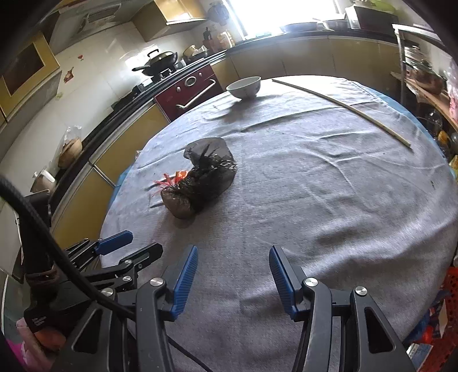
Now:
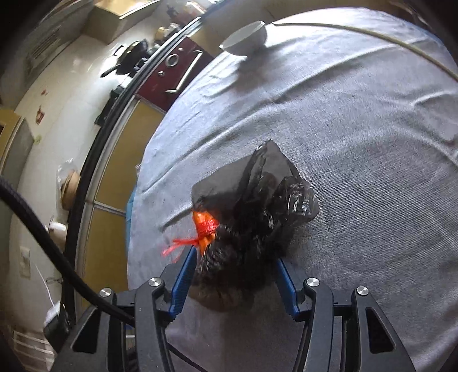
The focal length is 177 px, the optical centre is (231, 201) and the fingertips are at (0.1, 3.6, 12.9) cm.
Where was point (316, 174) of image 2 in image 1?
[244, 164]
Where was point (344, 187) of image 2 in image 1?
[256, 170]
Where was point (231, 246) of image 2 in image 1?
[193, 177]
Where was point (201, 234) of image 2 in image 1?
[177, 182]
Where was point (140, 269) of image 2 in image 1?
[118, 217]
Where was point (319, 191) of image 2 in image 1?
[242, 171]
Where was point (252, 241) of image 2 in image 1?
[202, 174]
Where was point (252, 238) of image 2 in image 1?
[203, 174]
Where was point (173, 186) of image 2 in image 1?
[164, 166]
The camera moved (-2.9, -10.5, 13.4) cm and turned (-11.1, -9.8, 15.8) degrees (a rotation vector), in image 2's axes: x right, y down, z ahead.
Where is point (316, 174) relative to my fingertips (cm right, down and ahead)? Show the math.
In image 1: (244, 164)
Lens distortion: too large to triangulate
Depth ~ 14.1 cm
Right of the camera ~ 7.4 cm
Down from the camera ~ -2.4 cm
From the fingertips = (right, down, depth) - fingertips = (7.4, -2.4, 14.1) - (0.1, 3.6, 12.9) = (7.3, -6.0, 1.2) cm
Between the fingers? no
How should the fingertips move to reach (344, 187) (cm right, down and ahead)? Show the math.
In image 1: (256, 170)
Lens distortion: too large to triangulate
Depth ~ 12.1 cm
Right of the camera ~ 9.1 cm
Down from the camera ~ -1.2 cm
From the fingertips = (right, down, depth) - fingertips = (9.1, -1.2, 12.1) - (0.1, 3.6, 12.9) = (9.0, -4.8, -0.8) cm
Between the fingers? no
